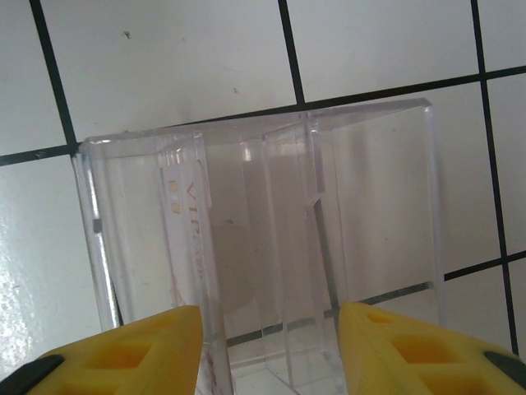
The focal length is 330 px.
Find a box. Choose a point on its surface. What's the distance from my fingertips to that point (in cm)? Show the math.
Where the fingertips would meet: at (269, 320), depth ≈ 9.3 cm
Box: at (265, 221), depth ≈ 14.9 cm
Forward = object depth - fingertip depth = 14.9 - 9.3 = 5.6 cm
Right of the fingertips ≈ -0.1 cm
Down from the fingertips ≈ -2.5 cm
Total distance = √(forward² + right² + down²) = √(5.6² + (-0.1)² + (-2.5)²) = 6.1 cm
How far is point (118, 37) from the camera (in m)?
0.133
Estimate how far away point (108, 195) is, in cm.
13.7
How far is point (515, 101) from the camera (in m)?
0.172
